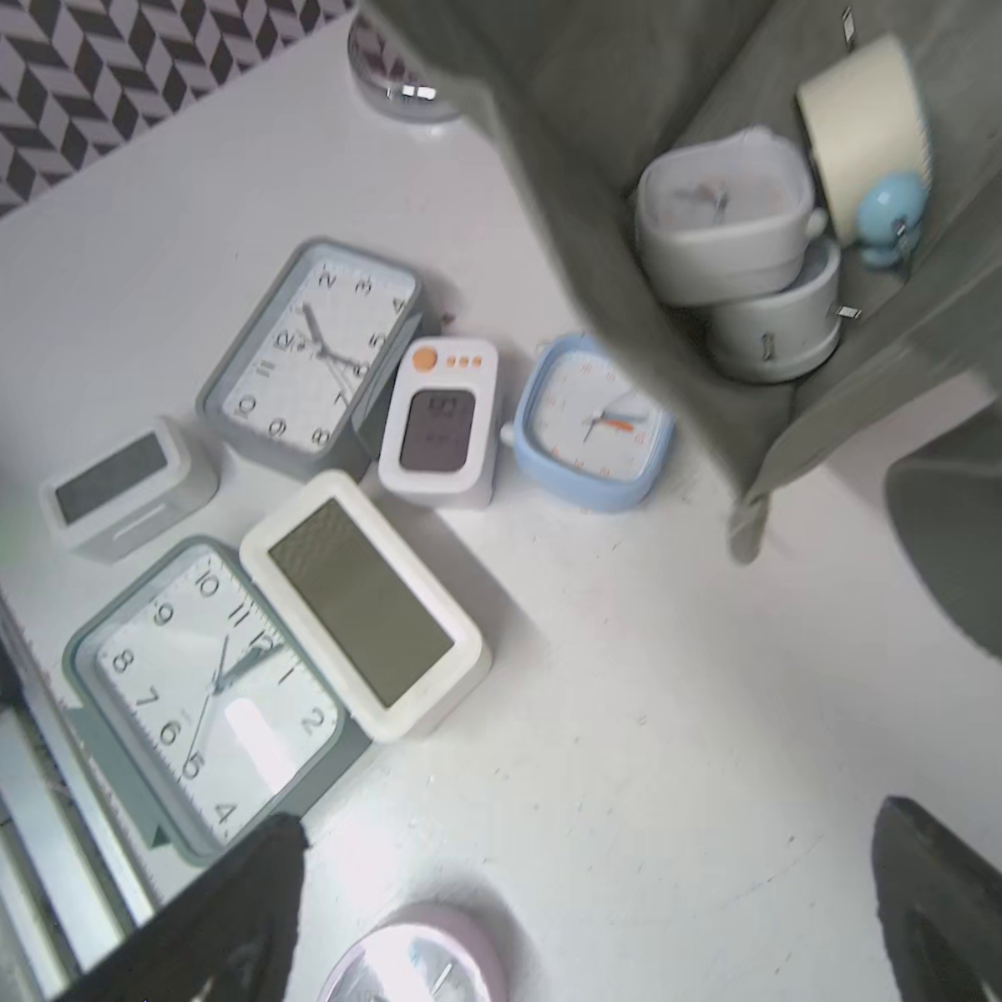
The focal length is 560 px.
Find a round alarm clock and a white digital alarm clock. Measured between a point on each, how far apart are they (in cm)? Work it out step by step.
Round alarm clock: at (593, 432), depth ≈ 35.7 cm
White digital alarm clock: at (125, 495), depth ≈ 33.8 cm
Gap across the image ≈ 28.7 cm
Depth gap = 35.7 - 33.8 = 1.9 cm
Total distance = sqrt(gap across the image^2 + depth gap^2) = sqrt(28.7^2 + 1.9^2) = 28.8 cm
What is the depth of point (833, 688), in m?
0.324
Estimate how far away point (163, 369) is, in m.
0.415
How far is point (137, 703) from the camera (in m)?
0.295
